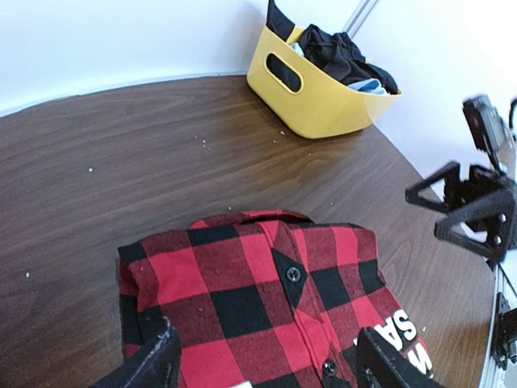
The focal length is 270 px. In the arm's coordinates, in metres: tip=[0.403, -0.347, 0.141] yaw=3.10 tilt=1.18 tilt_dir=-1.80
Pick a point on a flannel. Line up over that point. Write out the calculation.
Flannel: pixel (268, 294)
Where the gripper would land: (211, 364)
Error right in the picture ~ 0.042 m
Error up in the picture ~ 0.060 m
Picture right, in the arm's axes = (cos(yaw), sin(yaw)) = (cos(3.10), sin(3.10)) = (-0.999, 0.042)
Picture up, in the arm's axes = (-sin(yaw), cos(yaw)) = (-0.042, -0.999)
Move = error right * picture right + error up * picture up = 0.042 * (-0.999, 0.042) + 0.060 * (-0.042, -0.999) = (-0.044, -0.058) m
Goal = tip + move = (0.403, -0.347) + (-0.044, -0.058) = (0.359, -0.405) m
Length of the move = sqrt((-0.044)**2 + (-0.058)**2) = 0.073 m
Lined up already (within 0.02 m)? 0.073 >= 0.02, so no
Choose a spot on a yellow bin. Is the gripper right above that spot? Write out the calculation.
Yellow bin: pixel (324, 109)
Where the gripper would land: (211, 364)
Error right in the picture ~ 0.106 m
Error up in the picture ~ 0.315 m
Picture right, in the arm's axes = (cos(yaw), sin(yaw)) = (cos(3.10), sin(3.10)) = (-0.999, 0.042)
Picture up, in the arm's axes = (-sin(yaw), cos(yaw)) = (-0.042, -0.999)
Move = error right * picture right + error up * picture up = 0.106 * (-0.999, 0.042) + 0.315 * (-0.042, -0.999) = (-0.119, -0.310) m
Goal = tip + move = (0.403, -0.347) + (-0.119, -0.310) = (0.284, -0.657) m
Length of the move = sqrt((-0.119)**2 + (-0.310)**2) = 0.332 m
Lined up (within 0.02 m)? 0.332 >= 0.02, so no
